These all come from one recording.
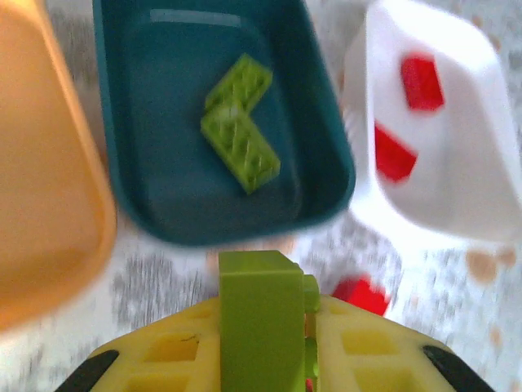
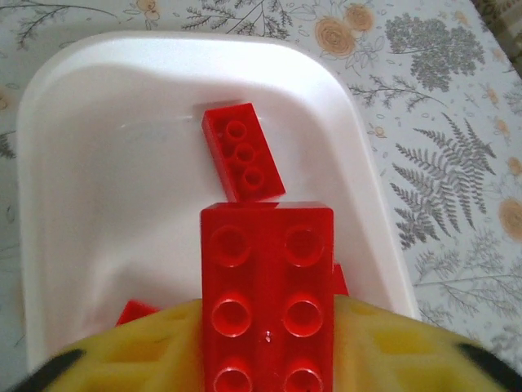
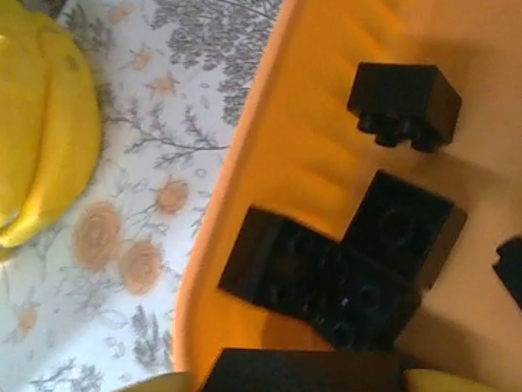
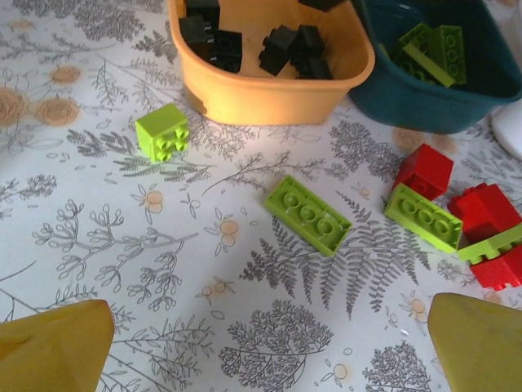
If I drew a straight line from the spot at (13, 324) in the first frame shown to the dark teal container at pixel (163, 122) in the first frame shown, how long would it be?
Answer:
roughly 0.174 m
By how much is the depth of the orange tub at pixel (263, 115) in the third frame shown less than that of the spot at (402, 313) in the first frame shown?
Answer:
0.089 m
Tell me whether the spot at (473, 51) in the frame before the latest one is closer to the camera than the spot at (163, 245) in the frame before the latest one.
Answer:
yes
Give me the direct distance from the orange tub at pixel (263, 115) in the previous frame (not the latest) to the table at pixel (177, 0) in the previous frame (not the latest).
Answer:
roughly 0.170 m
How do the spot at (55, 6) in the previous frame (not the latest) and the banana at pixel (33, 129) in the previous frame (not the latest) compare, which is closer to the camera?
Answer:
the banana at pixel (33, 129) in the previous frame (not the latest)
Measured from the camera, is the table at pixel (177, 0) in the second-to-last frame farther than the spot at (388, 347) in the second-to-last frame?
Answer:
yes
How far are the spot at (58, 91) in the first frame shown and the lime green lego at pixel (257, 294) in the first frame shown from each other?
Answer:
roughly 0.254 m
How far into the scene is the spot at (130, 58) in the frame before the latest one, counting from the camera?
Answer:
roughly 0.340 m
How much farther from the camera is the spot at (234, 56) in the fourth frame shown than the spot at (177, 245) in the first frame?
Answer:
0.098 m
